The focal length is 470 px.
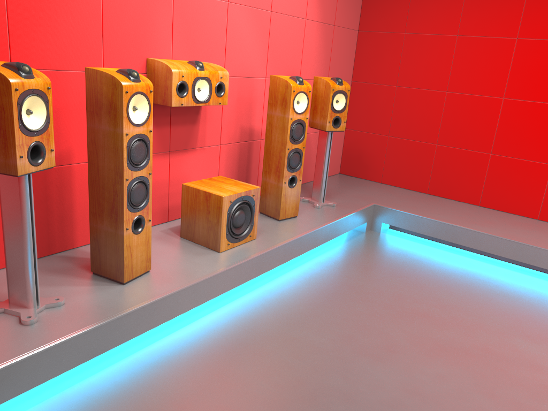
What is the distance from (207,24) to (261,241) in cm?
149

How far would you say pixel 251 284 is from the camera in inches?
121

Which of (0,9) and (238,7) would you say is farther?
(238,7)

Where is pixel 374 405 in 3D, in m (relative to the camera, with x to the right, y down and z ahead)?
(0.44, 0.87, 2.07)

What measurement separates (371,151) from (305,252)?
182cm

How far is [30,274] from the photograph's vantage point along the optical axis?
6.66 ft

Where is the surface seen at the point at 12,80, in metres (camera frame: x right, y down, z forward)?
(-0.95, -0.45, 1.72)

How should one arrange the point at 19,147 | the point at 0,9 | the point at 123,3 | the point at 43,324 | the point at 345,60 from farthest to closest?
1. the point at 345,60
2. the point at 123,3
3. the point at 0,9
4. the point at 43,324
5. the point at 19,147

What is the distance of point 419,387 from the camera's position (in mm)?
2224

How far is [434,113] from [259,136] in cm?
180

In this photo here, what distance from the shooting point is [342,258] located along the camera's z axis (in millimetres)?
3625

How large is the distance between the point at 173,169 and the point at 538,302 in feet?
8.62

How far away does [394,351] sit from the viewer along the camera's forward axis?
2.49 meters

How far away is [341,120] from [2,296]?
8.73 ft

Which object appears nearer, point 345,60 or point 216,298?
point 216,298

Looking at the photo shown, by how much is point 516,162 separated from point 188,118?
115 inches

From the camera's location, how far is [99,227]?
238cm

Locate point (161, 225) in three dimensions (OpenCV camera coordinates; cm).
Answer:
(-77, 13, 326)

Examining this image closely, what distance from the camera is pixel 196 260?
2.76 m

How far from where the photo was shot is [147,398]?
78.3 inches

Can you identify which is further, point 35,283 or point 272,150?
point 272,150

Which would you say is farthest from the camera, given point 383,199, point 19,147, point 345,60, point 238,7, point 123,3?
point 345,60

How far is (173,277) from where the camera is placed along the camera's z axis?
99.4 inches
